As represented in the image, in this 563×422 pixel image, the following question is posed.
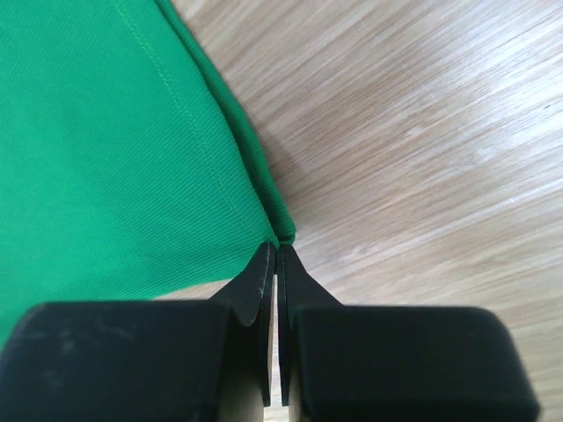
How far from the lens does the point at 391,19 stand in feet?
0.39

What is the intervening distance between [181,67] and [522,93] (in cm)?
12.9

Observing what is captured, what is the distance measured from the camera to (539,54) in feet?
0.37

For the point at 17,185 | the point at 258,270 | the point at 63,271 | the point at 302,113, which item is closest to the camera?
the point at 258,270

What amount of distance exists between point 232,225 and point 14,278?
183mm

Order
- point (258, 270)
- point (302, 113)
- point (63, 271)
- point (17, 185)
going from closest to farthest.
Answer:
1. point (258, 270)
2. point (302, 113)
3. point (17, 185)
4. point (63, 271)

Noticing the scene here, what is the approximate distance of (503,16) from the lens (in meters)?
0.11

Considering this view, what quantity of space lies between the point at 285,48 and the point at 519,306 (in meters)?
0.15

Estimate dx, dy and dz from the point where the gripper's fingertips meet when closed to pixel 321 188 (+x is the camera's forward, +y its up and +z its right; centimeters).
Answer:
(0.4, 2.8, 2.0)

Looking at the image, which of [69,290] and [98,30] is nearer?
[98,30]

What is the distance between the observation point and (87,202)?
19.1cm

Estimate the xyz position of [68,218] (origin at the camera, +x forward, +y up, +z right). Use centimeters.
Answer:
(20.1, -0.5, -12.6)

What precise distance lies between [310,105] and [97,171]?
11.8 cm

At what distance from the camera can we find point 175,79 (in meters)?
0.15

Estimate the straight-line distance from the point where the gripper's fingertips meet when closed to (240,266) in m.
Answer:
0.03

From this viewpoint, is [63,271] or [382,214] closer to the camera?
[382,214]

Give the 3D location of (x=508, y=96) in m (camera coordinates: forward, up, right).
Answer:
(0.120, 0.040, 0.079)

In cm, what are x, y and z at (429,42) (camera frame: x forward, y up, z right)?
(11.9, 5.9, 5.1)

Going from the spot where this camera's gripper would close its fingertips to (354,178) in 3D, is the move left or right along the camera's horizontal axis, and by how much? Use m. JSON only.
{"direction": "right", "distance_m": 0.033}

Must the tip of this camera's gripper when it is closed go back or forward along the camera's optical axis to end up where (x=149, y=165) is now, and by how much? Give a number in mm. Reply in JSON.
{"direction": "forward", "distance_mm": 20}

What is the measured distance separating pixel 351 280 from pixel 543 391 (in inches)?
4.21

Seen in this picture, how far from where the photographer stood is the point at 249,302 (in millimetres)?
82

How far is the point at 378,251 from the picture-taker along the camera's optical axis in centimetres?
15.9

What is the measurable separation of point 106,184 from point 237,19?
108 millimetres

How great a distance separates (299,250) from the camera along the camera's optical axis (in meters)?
0.17

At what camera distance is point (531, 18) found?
0.358 feet

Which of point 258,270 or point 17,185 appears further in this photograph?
point 17,185
